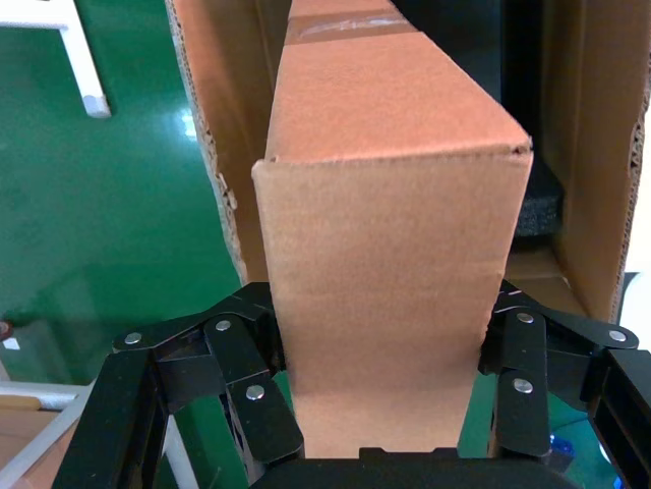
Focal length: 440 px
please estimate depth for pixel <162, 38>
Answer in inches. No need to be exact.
38in

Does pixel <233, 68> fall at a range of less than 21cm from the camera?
no

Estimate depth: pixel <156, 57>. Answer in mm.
986mm

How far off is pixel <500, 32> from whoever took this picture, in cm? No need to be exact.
45cm

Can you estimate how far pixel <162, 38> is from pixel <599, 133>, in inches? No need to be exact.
36in

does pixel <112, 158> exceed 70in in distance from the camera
no

